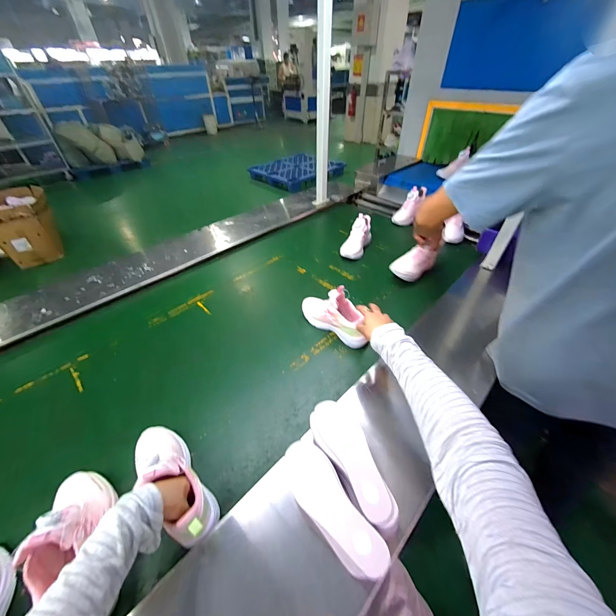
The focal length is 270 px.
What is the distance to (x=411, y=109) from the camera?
5.291 ft

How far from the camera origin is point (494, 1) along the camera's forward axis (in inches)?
44.88

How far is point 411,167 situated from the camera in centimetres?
155.8

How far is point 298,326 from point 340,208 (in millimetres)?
919

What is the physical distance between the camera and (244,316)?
87.4 cm

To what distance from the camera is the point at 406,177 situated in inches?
60.08

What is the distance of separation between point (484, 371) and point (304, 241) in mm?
834

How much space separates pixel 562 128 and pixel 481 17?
136.5 cm

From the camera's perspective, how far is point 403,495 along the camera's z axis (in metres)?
0.600

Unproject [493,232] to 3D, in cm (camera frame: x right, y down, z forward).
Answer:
(63.7, -26.0, 92.6)

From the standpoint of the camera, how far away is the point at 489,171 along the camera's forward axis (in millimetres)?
472

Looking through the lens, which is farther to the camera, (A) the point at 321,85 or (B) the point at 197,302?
(A) the point at 321,85

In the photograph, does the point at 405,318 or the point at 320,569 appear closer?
the point at 320,569

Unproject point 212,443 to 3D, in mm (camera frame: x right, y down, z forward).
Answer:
(-209, 295, 589)

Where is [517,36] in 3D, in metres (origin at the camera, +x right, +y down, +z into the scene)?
(0.879, -1.140, 1.132)

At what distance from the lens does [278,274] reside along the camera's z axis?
103.3 centimetres

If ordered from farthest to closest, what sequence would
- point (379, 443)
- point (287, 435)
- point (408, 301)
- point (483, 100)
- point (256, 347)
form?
point (483, 100) → point (408, 301) → point (256, 347) → point (379, 443) → point (287, 435)

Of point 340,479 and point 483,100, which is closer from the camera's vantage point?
point 340,479

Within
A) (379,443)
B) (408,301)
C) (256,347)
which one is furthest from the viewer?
(408,301)

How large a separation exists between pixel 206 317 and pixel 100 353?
29.3 centimetres

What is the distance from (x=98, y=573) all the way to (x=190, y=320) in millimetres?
629

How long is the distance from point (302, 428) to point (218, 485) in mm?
193

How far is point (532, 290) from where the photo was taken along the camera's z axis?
0.516 meters
